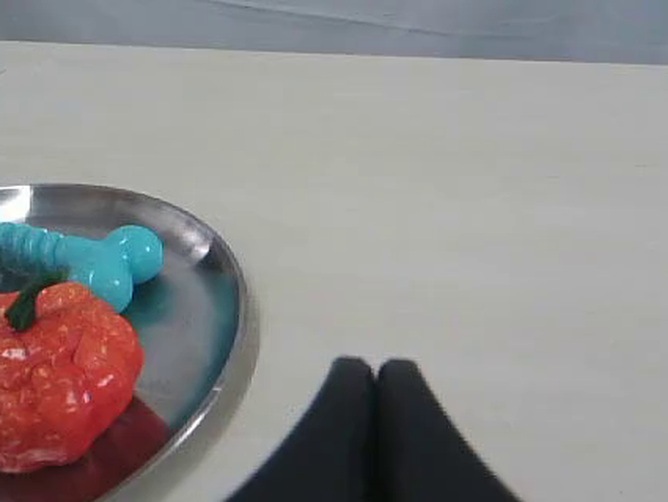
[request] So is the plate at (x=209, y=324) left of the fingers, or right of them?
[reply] Left.
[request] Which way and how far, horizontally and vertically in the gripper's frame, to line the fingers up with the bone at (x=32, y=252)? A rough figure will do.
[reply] 17cm left and 8cm down.
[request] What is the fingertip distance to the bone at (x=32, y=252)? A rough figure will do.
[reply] 33cm.
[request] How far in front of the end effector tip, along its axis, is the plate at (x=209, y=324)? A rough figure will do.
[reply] 24cm.
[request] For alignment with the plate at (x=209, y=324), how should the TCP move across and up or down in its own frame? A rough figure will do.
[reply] 7cm left and 11cm down.
